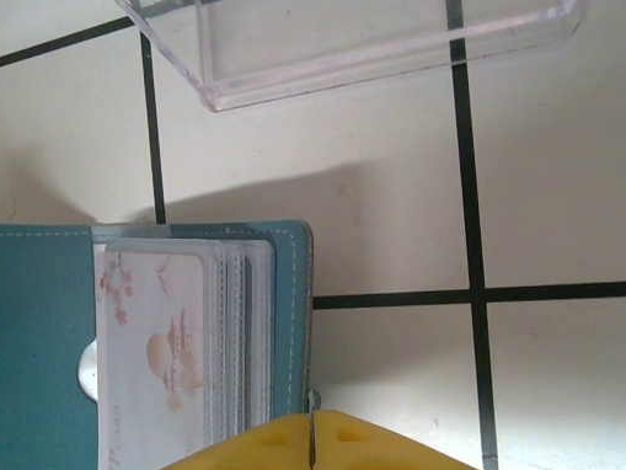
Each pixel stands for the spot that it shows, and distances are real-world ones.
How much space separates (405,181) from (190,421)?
0.088 meters

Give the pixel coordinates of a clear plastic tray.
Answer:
[338,23]

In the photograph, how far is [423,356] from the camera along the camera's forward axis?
0.135 meters

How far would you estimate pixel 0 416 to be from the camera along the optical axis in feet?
0.457

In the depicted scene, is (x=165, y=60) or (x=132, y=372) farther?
(x=165, y=60)

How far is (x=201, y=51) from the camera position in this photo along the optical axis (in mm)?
158

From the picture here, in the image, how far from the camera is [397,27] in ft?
0.448

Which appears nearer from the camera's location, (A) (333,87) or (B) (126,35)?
(A) (333,87)

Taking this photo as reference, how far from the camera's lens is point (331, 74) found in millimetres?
143

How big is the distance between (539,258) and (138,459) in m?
0.127

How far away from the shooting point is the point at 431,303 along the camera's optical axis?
0.134 meters

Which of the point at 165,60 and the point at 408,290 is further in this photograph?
the point at 165,60

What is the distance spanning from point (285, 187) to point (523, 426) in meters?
0.094

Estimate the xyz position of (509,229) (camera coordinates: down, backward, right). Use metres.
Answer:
(-0.001, -0.128, 0.051)

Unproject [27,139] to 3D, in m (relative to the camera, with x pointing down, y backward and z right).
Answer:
(-0.037, -0.186, -0.110)

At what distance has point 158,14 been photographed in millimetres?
164

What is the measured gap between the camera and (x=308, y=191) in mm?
147

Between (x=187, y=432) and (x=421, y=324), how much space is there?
70 mm
